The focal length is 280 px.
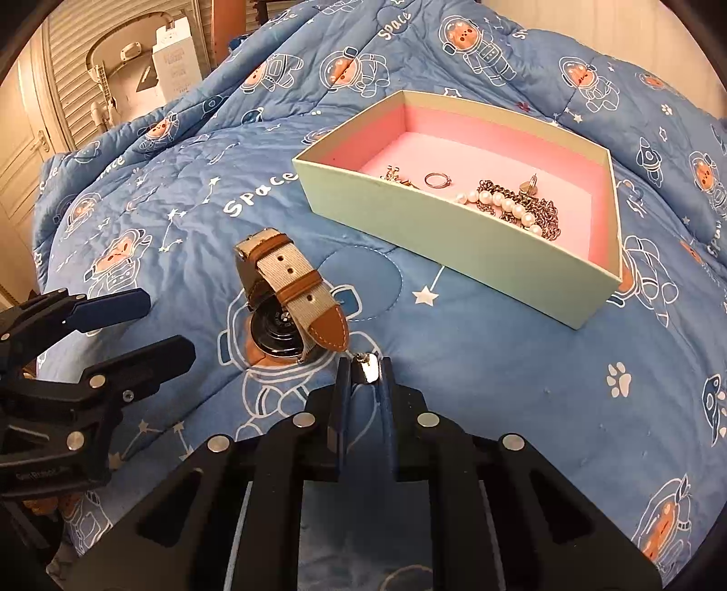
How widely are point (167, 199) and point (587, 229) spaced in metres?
0.391

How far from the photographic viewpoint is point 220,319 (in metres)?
0.140

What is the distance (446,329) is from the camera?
13.1 centimetres

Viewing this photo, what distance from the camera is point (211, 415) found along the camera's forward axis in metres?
0.107

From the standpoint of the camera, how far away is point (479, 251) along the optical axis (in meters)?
0.130

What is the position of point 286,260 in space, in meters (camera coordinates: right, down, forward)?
(-0.028, -0.012, 0.098)

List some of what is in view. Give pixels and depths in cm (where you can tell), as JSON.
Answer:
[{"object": "pearl bracelet", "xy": [505, 203]}, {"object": "wristwatch", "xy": [291, 299], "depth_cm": 9.5}, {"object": "chain", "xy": [540, 213]}, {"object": "pale green box", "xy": [454, 237], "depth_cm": 13.4}, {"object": "ring", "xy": [437, 180]}]

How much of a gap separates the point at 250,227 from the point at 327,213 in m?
0.058

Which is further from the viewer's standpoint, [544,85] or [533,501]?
[544,85]

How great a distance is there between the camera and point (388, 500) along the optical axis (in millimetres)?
83

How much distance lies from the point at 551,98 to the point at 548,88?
16mm

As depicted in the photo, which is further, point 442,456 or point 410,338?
point 410,338

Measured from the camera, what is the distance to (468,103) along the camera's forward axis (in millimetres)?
191

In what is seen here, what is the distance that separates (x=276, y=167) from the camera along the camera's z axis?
9.50 inches

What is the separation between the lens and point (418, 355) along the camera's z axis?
0.407 ft

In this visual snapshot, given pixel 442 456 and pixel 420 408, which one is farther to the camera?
pixel 420 408

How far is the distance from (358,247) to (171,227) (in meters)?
0.172

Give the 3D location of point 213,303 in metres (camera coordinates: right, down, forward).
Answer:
(-0.087, 0.006, 0.146)
